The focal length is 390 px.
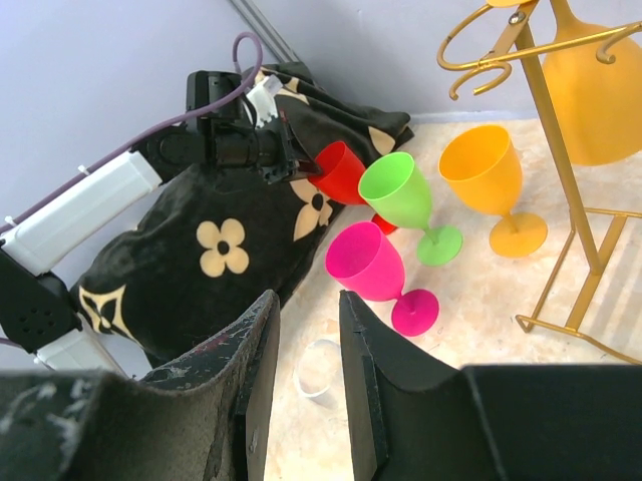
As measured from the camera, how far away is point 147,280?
0.683 metres

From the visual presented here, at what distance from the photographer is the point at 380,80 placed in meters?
0.816

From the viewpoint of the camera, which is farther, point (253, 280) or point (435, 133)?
point (435, 133)

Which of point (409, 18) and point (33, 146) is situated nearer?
point (409, 18)

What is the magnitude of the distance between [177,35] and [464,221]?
2.171ft

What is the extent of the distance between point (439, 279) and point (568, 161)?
293 millimetres

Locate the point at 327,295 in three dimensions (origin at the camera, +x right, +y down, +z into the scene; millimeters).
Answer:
(12, 92, 703)

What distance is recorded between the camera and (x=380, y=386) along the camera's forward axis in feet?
0.225

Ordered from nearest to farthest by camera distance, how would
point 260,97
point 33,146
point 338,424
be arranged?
point 338,424 → point 260,97 → point 33,146

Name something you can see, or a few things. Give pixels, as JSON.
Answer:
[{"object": "red glass", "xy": [339, 172]}]

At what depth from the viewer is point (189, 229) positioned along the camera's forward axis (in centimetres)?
69.0

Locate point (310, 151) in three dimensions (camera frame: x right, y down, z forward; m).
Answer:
(-0.019, -0.172, 0.733)

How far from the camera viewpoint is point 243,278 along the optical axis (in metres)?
0.702

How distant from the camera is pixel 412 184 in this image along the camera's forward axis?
0.492m

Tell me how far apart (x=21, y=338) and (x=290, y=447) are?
1.217ft

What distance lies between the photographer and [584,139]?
1.042ft

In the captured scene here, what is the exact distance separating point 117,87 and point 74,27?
11.2 centimetres

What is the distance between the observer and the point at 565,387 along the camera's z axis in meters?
0.033
